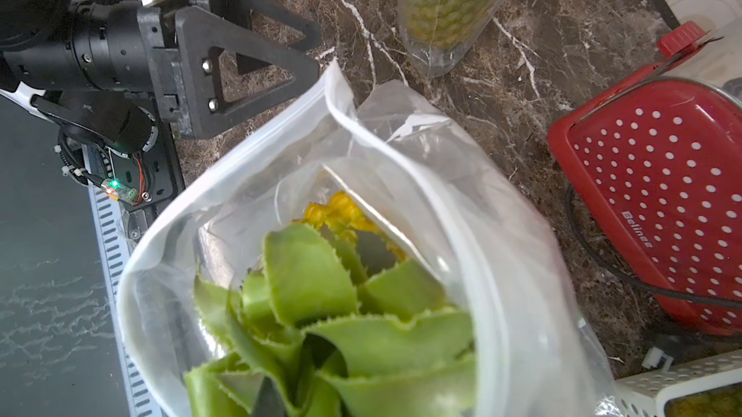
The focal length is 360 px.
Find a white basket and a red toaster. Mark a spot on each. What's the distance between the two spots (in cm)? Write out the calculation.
White basket: at (712, 375), depth ≈ 33.9 cm
Red toaster: at (694, 156), depth ≈ 30.9 cm
Gap in the image plane ≈ 19.6 cm
Depth gap = 33.9 − 30.9 = 3.0 cm
Straight-line distance = √(gap in the image plane² + depth gap²) = √(19.6² + 3.0²) = 19.8 cm
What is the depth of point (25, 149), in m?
0.521
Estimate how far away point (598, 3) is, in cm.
51.5
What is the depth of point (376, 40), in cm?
52.5
